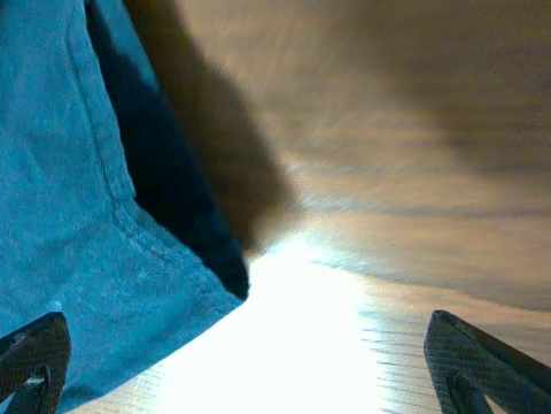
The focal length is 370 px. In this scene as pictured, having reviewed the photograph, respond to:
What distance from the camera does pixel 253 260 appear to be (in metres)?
0.18

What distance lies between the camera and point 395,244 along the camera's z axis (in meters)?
0.17

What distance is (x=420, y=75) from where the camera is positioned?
0.499 ft

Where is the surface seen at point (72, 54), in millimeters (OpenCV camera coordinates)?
(-102, -77, 179)

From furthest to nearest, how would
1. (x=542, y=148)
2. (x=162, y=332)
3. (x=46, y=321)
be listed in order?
(x=162, y=332), (x=542, y=148), (x=46, y=321)

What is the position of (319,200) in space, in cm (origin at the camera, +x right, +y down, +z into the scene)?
(1.9, -0.3, 16.9)

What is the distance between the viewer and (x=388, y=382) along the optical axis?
17.5 centimetres

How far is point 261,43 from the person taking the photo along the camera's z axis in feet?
0.54

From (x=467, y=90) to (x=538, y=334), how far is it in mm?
101

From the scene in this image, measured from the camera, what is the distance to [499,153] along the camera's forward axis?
5.92 inches

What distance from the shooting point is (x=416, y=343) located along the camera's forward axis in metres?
0.17

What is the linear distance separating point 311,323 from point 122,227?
0.347ft

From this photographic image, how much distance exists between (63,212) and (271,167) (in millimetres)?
121

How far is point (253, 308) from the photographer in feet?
0.61

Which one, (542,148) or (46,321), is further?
(542,148)

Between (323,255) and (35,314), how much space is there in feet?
0.60

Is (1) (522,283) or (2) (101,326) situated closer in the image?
(1) (522,283)

